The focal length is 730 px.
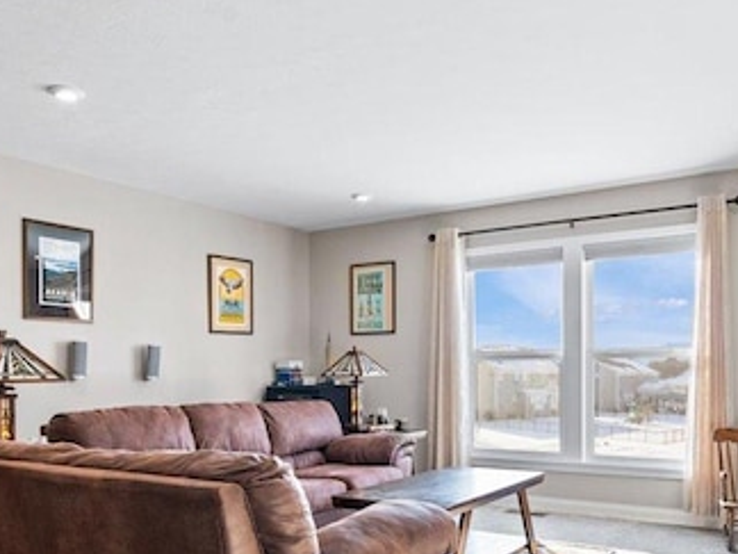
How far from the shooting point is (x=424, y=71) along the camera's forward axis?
3470 millimetres

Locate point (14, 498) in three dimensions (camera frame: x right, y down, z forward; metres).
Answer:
(-1.00, 0.63, 2.08)

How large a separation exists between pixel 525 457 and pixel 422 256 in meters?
1.91

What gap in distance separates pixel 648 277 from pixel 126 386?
3909mm

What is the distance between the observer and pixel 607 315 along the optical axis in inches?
219

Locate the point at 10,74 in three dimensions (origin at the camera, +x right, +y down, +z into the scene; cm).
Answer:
(-162, -90, 354)

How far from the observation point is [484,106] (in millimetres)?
3886

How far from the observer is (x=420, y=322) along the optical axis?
250 inches

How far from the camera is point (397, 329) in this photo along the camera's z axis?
647 cm

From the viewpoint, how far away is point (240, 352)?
6.29 meters

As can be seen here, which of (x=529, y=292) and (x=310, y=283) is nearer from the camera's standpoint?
(x=529, y=292)

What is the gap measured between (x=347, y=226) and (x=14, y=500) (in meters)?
5.02

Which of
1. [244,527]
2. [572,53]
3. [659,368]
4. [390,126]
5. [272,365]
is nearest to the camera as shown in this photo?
[244,527]

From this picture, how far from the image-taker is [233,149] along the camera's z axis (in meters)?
4.63

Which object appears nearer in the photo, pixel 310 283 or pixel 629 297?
pixel 629 297

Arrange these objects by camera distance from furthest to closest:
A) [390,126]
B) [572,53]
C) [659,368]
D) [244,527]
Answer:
[659,368]
[390,126]
[572,53]
[244,527]

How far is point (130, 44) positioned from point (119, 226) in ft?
7.99

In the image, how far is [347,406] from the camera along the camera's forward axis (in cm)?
588

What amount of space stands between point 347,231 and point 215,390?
1.95 meters

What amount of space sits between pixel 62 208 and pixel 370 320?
2705mm

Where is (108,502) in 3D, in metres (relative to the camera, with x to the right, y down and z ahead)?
(-0.66, 0.57, 1.83)

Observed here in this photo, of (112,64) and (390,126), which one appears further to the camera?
(390,126)

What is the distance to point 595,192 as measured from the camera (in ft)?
18.3
